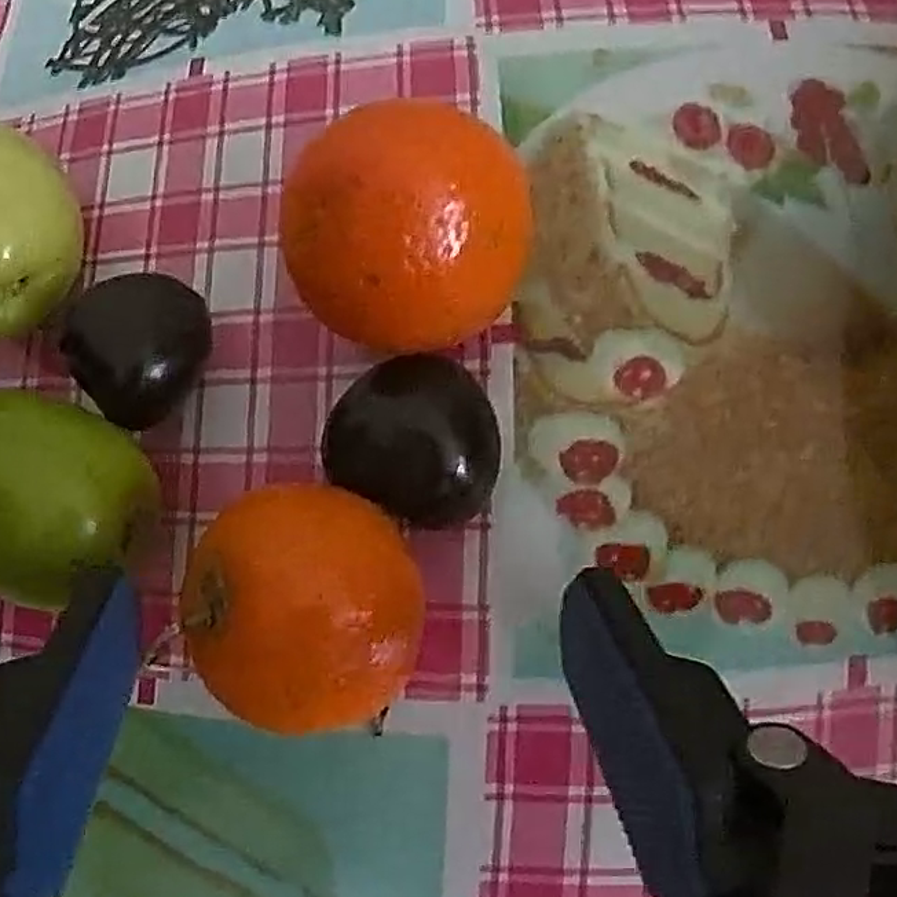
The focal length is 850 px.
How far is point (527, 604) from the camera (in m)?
0.130
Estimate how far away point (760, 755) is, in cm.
7.0
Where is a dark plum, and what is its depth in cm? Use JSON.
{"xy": [412, 439], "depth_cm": 12.5}
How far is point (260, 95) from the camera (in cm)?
17.0
